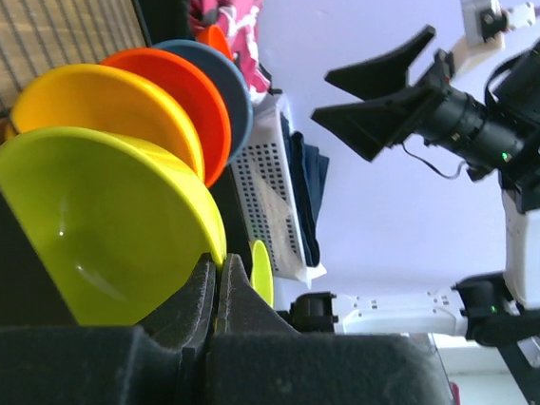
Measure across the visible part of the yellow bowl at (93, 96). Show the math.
True size ~ 8.9 cm
Opposite edges: (25, 89), (197, 134)
Apparent size = sqrt((197 - 25)**2 + (134 - 89)**2) = 178 px
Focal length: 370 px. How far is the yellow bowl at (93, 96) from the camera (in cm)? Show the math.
Distance = focal length * true size / apparent size = 370 * 8.9 / 178 = 18.5 cm
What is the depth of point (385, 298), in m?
0.604
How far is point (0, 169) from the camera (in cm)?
13.3
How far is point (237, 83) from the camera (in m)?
0.306
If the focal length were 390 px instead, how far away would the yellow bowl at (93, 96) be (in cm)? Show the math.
Distance = focal length * true size / apparent size = 390 * 8.9 / 178 = 19.5 cm
